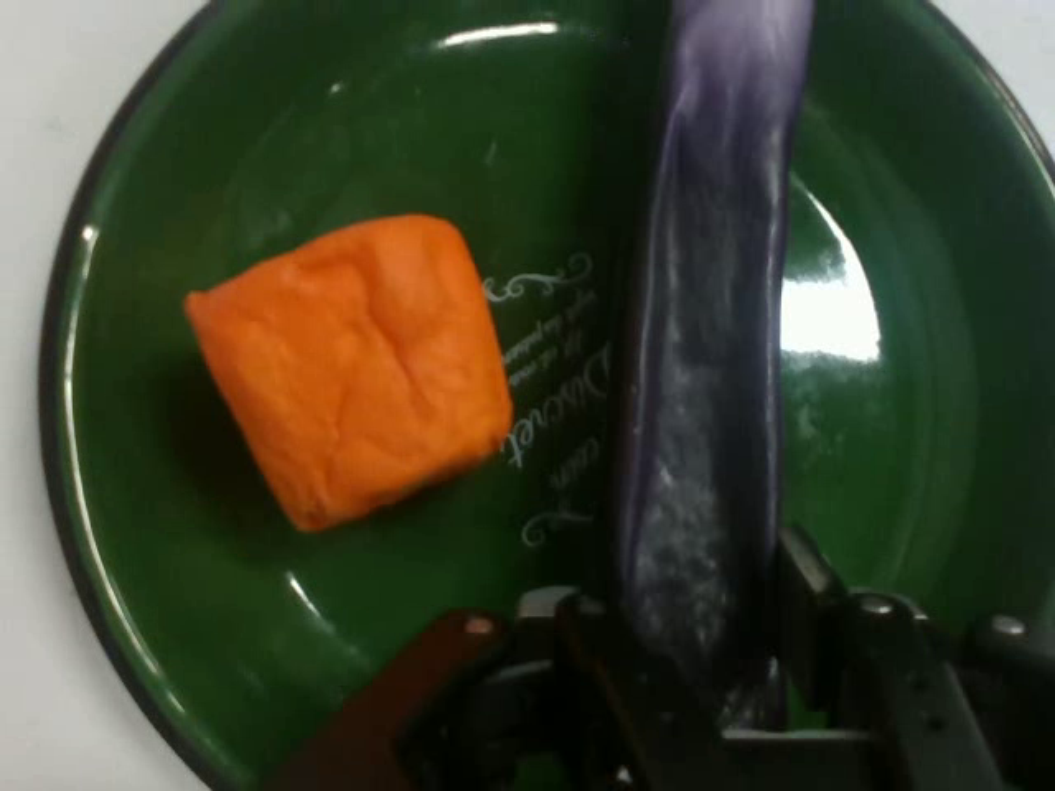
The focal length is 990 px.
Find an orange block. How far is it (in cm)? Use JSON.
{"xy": [353, 355], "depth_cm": 17.5}
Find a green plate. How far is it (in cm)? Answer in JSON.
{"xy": [287, 122], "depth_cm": 22.5}
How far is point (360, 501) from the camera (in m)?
0.18
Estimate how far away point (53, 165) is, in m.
0.23
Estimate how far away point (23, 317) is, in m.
0.23
